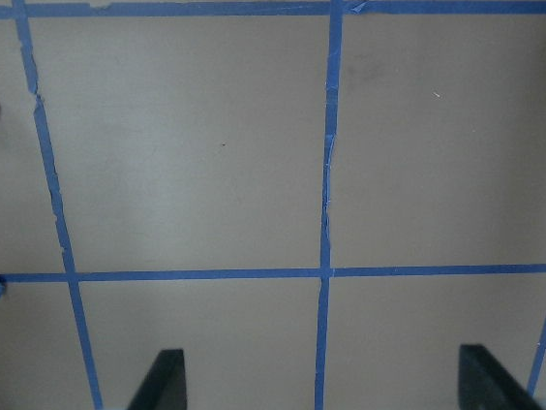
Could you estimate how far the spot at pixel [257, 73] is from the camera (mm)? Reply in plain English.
The depth of the spot at pixel [257, 73] is 363 millimetres.
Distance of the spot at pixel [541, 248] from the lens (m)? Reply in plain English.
The spot at pixel [541, 248] sits 0.430 metres from the camera.
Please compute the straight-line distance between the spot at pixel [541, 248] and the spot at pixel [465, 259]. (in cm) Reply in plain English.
The direct distance between the spot at pixel [541, 248] and the spot at pixel [465, 259] works out to 7.5 centimetres.
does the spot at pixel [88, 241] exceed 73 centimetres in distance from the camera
no
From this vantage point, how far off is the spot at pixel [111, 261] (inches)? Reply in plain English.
From the viewpoint of this photo, the spot at pixel [111, 261] is 17.0 inches away.
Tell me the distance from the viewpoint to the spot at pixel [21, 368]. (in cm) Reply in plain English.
From where the picture was taken, the spot at pixel [21, 368] is about 48.3 centimetres away.
